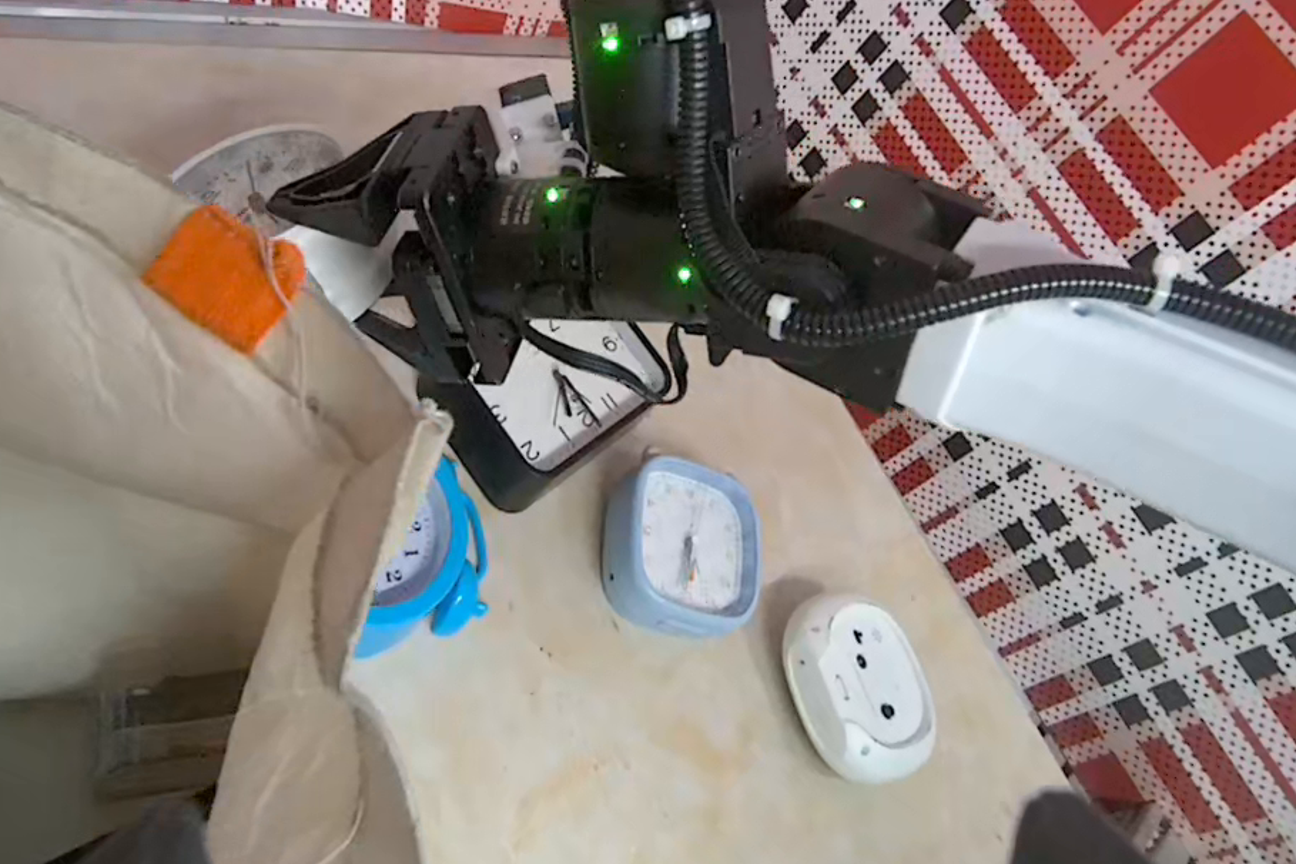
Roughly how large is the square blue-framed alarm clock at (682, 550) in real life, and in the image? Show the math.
Actual size ≈ 9.7 cm
Opposite edges: (676, 635), (689, 460)
Size in the image = √((689 − 676)² + (635 − 460)²) = 175 px
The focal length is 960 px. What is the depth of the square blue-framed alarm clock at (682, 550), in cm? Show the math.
Distance = focal length × actual size / size in the image = 960 × 9.7 / 175 = 53.2 cm
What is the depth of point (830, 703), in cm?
55.9
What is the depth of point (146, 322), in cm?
28.2
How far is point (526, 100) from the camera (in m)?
0.47
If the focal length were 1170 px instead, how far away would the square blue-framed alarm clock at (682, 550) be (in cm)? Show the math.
Distance = focal length × actual size / size in the image = 1170 × 9.7 / 175 = 64.9 cm
